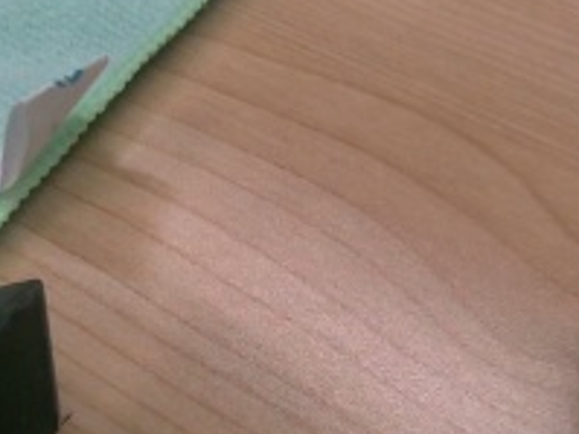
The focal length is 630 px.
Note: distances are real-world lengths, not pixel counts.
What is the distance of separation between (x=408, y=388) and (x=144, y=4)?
0.105m

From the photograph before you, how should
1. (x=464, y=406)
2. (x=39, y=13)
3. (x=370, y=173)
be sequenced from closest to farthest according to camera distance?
(x=464, y=406), (x=370, y=173), (x=39, y=13)

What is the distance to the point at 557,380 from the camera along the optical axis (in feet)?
0.338

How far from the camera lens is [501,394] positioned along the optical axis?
0.103 m

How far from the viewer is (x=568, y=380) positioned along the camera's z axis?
103mm

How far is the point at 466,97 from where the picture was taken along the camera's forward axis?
0.433ft

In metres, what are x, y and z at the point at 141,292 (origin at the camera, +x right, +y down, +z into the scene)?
(-0.027, 0.014, 0.116)

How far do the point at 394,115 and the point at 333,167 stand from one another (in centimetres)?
1.8

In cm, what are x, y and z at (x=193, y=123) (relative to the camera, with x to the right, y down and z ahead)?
(-2.0, -1.9, 13.4)

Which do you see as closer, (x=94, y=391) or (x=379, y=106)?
(x=94, y=391)

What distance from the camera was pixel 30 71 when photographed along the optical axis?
143 millimetres

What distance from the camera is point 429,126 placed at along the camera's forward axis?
5.08 inches

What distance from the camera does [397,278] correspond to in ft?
0.374

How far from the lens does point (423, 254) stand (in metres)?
0.116

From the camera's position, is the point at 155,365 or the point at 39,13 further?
the point at 39,13

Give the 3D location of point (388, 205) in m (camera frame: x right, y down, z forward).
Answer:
(0.019, -0.002, 0.121)

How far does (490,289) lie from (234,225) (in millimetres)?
49

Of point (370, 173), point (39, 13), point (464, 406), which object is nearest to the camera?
point (464, 406)

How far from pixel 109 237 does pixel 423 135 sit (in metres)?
0.065

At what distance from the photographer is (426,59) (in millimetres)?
137

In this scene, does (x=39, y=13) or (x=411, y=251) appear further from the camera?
(x=39, y=13)

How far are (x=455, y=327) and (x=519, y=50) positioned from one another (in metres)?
0.065

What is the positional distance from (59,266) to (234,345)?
37 mm
